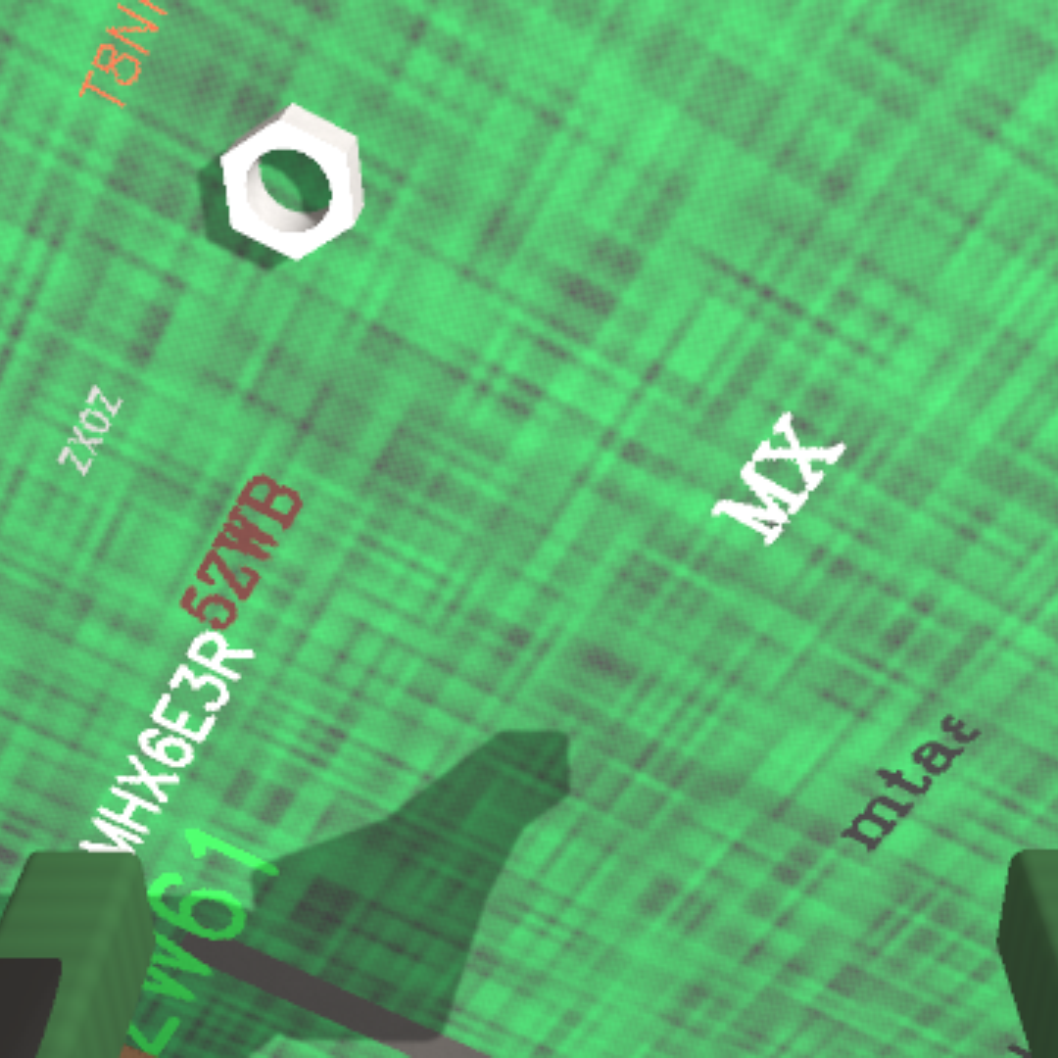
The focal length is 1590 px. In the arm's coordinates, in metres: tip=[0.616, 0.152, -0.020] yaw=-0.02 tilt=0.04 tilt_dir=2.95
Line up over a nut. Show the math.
Nut: at (265, 210)
Going straight down, the gripper lands at: (604, 483)
Error right in the picture ≈ -0.036 m
Error up in the picture ≈ 0.033 m
Picture right, in the arm's axes = (cos(yaw), sin(yaw)) = (cos(-0.02), sin(-0.02)) = (1.000, -0.020)
Picture up, in the arm's axes = (-sin(yaw), cos(yaw)) = (0.020, 1.000)
Move = error right * picture right + error up * picture up = -0.036 * (1.000, -0.020) + 0.033 * (0.020, 1.000) = (-0.035, 0.034) m
Goal = tip + move = (0.616, 0.152) + (-0.035, 0.034) = (0.581, 0.186) m
Distance to move = sqrt((-0.035)^2 + 0.034^2) = 0.049 m
Lined up before moving (within 0.02 m)? 0.049 >= 0.02, so no
